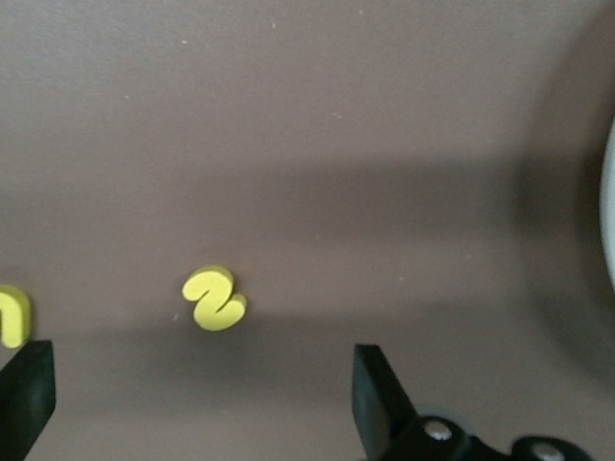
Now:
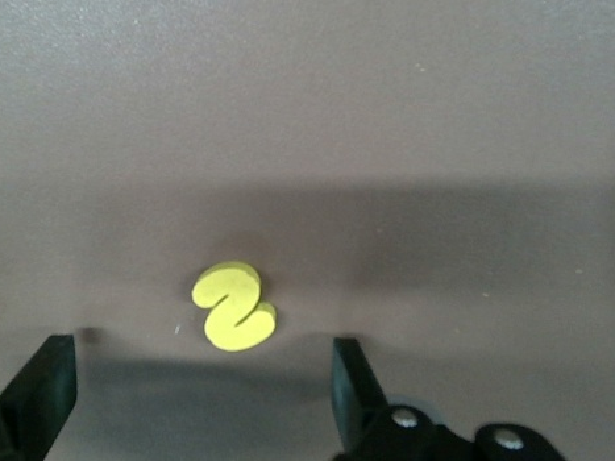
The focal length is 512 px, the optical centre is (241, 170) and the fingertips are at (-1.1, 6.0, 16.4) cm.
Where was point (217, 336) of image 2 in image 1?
[203, 321]
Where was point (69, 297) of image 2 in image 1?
[96, 296]
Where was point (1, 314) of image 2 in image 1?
[48, 313]
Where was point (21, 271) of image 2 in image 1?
[60, 281]
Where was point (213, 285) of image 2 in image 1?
[198, 283]
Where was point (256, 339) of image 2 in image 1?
[231, 321]
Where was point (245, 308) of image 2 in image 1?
[222, 299]
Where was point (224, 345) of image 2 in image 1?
[209, 327]
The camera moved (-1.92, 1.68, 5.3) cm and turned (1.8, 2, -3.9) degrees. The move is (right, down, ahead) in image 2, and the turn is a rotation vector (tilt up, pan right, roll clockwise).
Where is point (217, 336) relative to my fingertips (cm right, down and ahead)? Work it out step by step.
Same point in image 1: (203, 321)
Lens distortion: small
With the camera's turn undone = (203, 321) rotated by (-1.8, -2, 3.9) degrees = (174, 336)
Shift in x = 174 - 217 = -43 px
Pixels from centre = 174 - 241 = -67 px
Depth = (focal length * move right - pixels from centre * move ahead) / shift = (512 * (-1.92) - (-67) * 5.3) / (-43) = (-983.04 - (-355.1)) / (-43) = -627.94 / (-43) = 14.6 cm
Right of the camera = (x - centre x) * depth / focal length = (217 - 241) * 14.6 / 512 = -0.7 cm
Down from the camera = (y - centre y) * depth / focal length = (336 - 170) * 14.6 / 512 = 4.7 cm
From the fingertips = (right, down, depth) - fingertips = (-0.7, 4.7, 14.6) - (-1.1, 6.0, 16.4) = (0.4, -1.3, -1.8) cm
If I closed now, would that point be between the fingertips? maybe
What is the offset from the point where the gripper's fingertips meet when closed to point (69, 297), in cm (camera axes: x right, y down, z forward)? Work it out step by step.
Same point in image 1: (96, 296)
Lens distortion: small
With the camera's turn undone = (96, 296) rotated by (-1.8, -2, 3.9) degrees = (66, 304)
Shift in y = 304 - 297 = 7 px, too small to triangulate
Depth by eye ≈ 15.7 cm
Right of the camera = (x - centre x) * depth / focal length = (69 - 241) * 15.7 / 512 = -5.3 cm
Down from the camera = (y - centre y) * depth / focal length = (297 - 170) * 15.7 / 512 = 3.9 cm
From the fingertips = (right, down, depth) - fingertips = (-5.3, 3.9, 15.7) - (-1.1, 6.0, 16.4) = (-4.2, -2.1, -0.7) cm
If I closed now, would that point be between the fingertips? no
